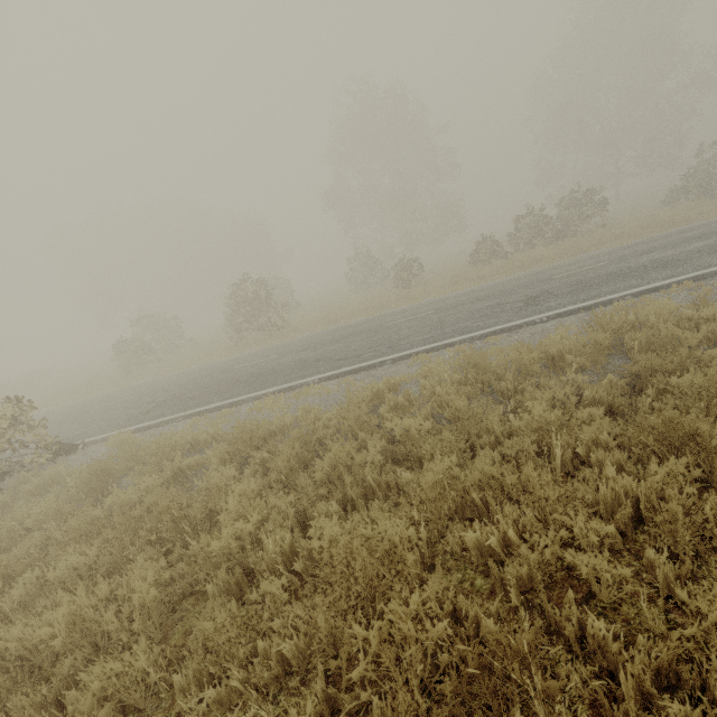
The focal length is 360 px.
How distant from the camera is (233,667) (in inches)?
110

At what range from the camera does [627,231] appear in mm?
17062

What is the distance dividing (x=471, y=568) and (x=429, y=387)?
3.49 m

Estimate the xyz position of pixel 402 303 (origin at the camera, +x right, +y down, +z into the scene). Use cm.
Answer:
(220, -276, 1783)

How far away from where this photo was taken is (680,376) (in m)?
4.71

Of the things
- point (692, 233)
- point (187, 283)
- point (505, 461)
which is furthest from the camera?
point (187, 283)

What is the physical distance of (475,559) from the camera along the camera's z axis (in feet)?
10.7

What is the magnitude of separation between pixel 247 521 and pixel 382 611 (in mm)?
2021

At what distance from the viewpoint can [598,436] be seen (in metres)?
4.02

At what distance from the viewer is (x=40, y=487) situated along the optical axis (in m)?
7.61

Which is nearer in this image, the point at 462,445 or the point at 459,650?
the point at 459,650

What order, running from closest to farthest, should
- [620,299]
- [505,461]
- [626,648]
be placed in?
[626,648], [505,461], [620,299]

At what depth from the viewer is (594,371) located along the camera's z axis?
577 cm

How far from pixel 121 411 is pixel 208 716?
1145 centimetres

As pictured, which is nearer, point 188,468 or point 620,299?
point 188,468

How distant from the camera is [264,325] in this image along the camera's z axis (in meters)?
19.7

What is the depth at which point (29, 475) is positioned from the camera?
830 cm

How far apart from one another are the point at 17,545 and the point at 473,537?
6.50m

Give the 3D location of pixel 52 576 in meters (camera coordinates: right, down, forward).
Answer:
(-3.61, 2.57, 4.23)

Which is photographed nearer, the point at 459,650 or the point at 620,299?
the point at 459,650
